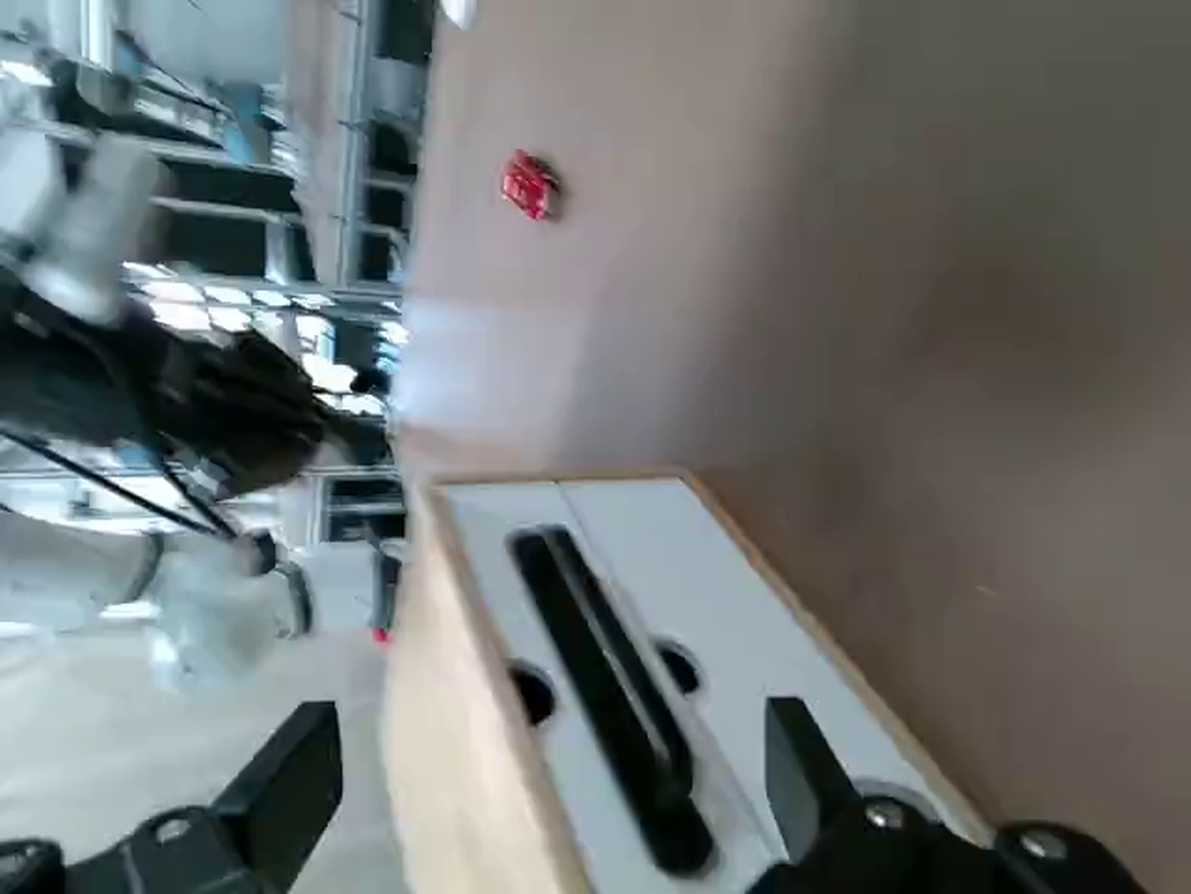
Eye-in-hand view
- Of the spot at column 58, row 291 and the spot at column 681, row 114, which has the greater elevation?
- the spot at column 58, row 291
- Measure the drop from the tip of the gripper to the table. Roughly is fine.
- about 25cm
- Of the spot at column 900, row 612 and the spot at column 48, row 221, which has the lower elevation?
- the spot at column 900, row 612
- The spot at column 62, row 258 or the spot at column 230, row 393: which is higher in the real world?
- the spot at column 62, row 258
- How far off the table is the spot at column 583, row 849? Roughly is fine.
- about 19cm
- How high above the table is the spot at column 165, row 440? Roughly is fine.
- about 34cm
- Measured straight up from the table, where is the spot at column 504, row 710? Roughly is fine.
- about 21cm
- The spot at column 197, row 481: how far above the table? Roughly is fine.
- about 33cm
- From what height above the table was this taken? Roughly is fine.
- about 31cm
